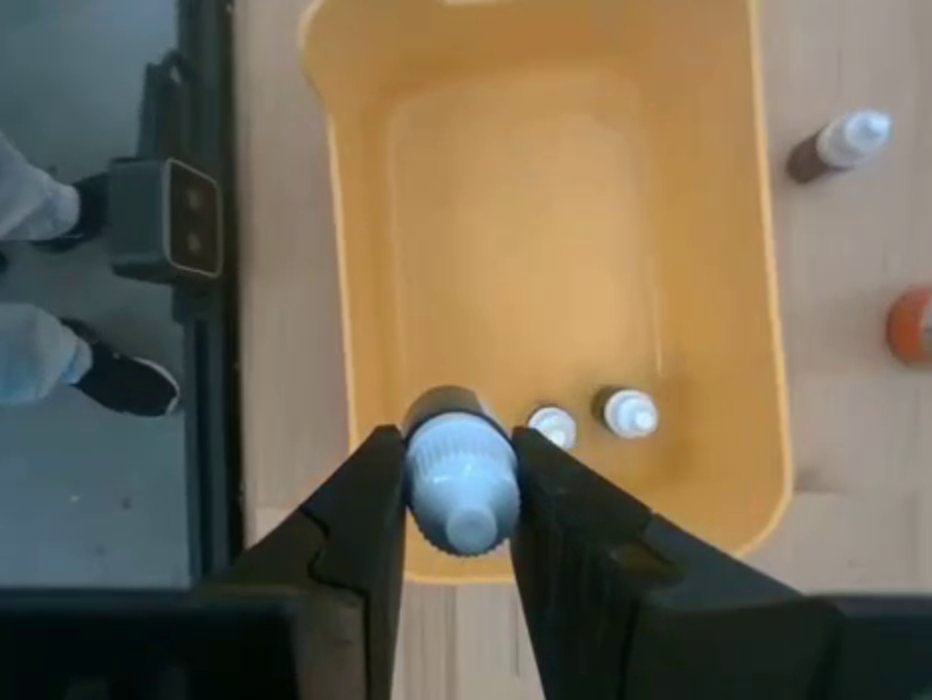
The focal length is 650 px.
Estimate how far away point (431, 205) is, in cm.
28.1
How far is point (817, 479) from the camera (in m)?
0.262
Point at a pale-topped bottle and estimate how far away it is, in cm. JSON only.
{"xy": [461, 481], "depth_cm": 8.8}
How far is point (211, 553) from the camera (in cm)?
29.3
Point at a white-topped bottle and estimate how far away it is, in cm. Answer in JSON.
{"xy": [841, 145], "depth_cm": 23.1}
